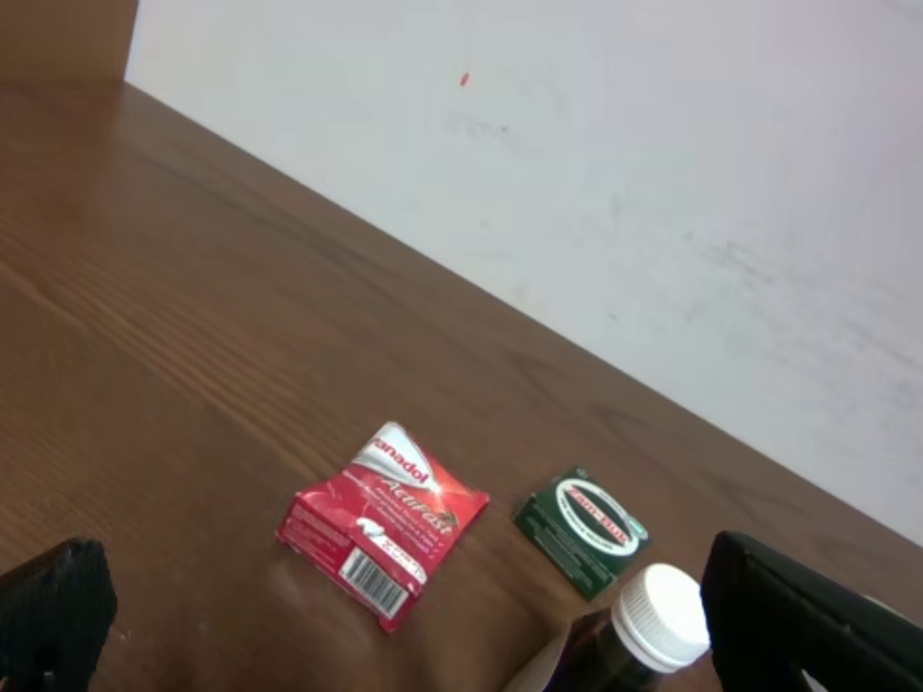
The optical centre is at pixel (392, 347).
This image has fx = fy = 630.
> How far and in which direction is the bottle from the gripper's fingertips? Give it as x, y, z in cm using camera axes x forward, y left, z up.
[11.5, -7.6, -7.0]
